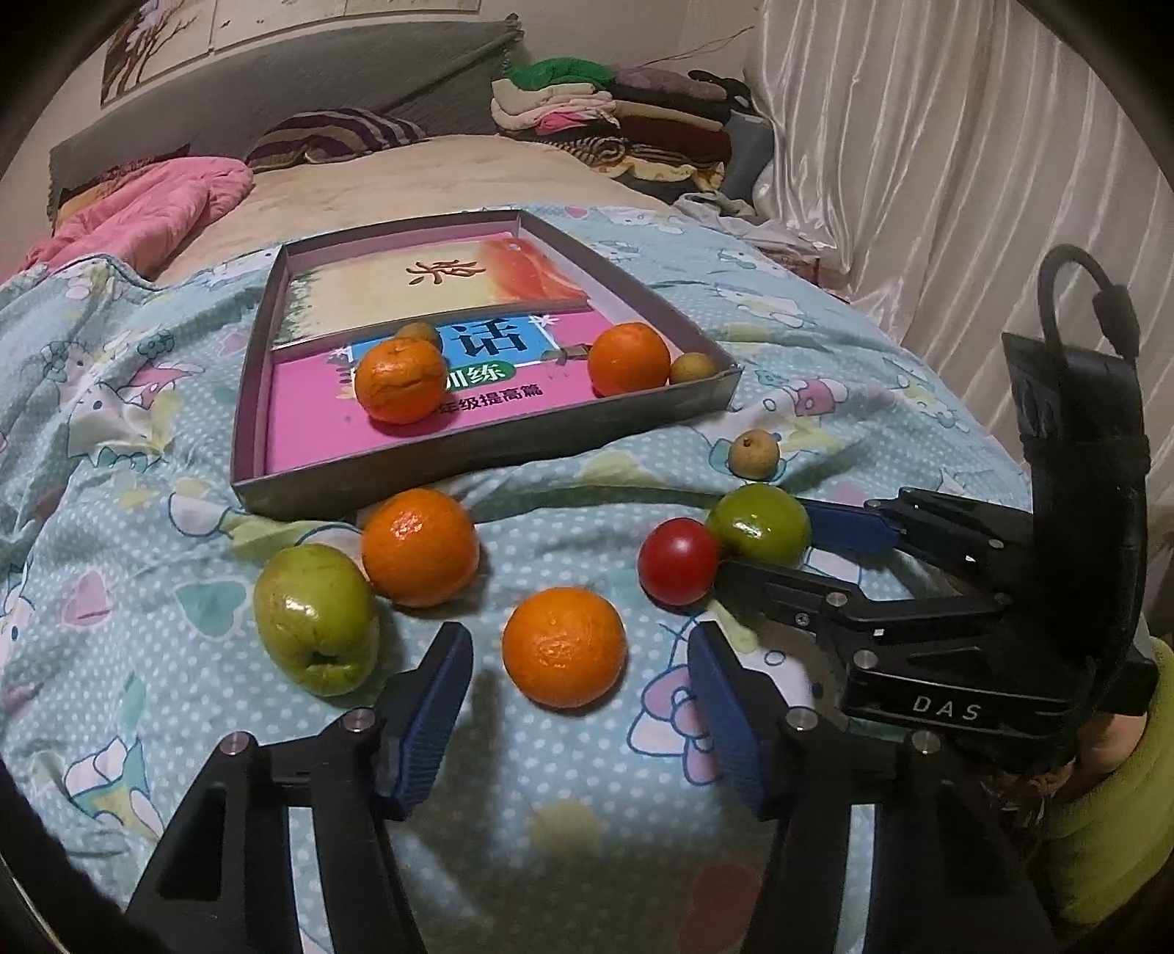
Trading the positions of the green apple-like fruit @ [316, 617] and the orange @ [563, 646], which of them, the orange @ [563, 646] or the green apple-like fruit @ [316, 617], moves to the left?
The orange
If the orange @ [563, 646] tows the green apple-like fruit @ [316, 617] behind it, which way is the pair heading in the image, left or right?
Right
